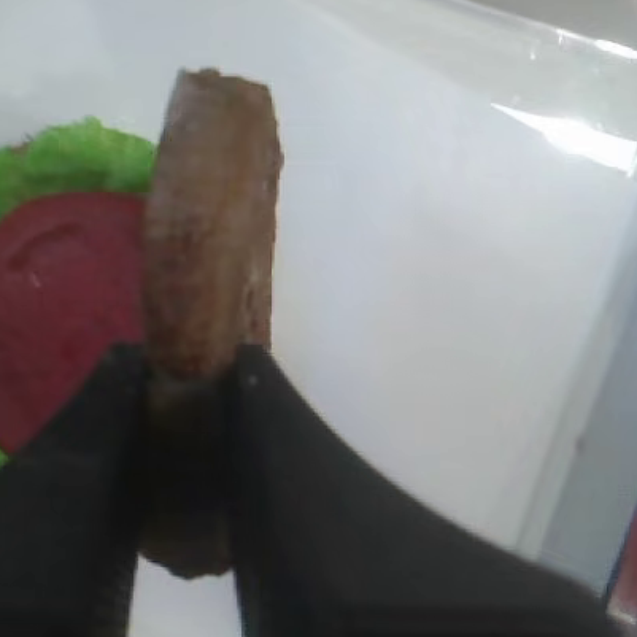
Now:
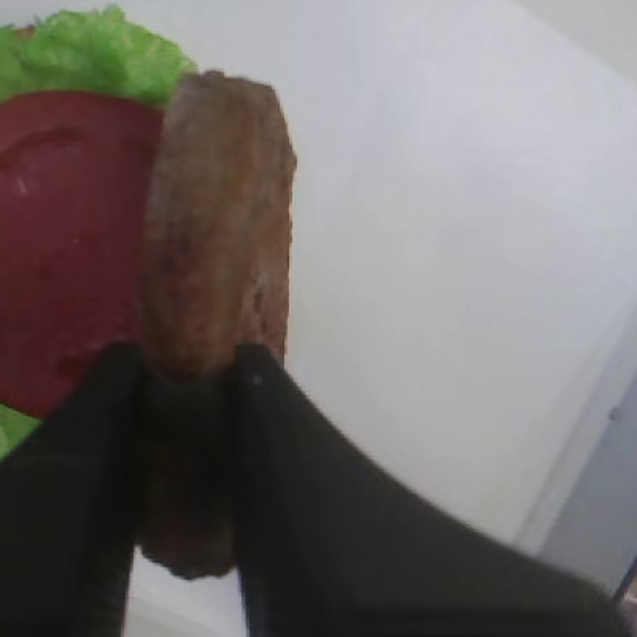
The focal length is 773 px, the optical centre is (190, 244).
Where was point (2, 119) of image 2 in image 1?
[11, 226]
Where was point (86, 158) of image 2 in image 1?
[87, 247]
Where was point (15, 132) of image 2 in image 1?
[23, 235]
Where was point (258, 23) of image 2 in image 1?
hidden
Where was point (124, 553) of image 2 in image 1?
on the gripper
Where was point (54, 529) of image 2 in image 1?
on the gripper
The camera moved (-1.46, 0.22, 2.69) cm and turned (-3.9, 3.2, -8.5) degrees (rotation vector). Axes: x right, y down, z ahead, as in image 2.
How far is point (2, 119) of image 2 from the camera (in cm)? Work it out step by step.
In image 1: (11, 226)
Lens distortion: small
With the camera's turn undone = (11, 226) rotated by (3.9, -3.2, 8.5) degrees = (-27, 143)
Shift in x = -27 - 2 = -29 px
Pixels from centre = -27 - 190 = -217 px
Depth = (focal length * move right - pixels from centre * move ahead) / shift = (773 * (-1.46) - (-217) * 2.69) / (-29) = (-1128.58 - (-583.73)) / (-29) = -544.85 / (-29) = 18.8 cm
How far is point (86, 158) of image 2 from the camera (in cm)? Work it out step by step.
In image 1: (87, 247)
Lens distortion: small
With the camera's turn undone = (87, 247) rotated by (3.9, -3.2, 8.5) degrees = (47, 176)
Shift in x = 47 - 86 = -39 px
Pixels from centre = 47 - 190 = -143 px
Depth = (focal length * move right - pixels from centre * move ahead) / shift = (773 * (-1.46) - (-143) * 2.69) / (-39) = (-1128.58 - (-384.67)) / (-39) = -743.91 / (-39) = 19.1 cm
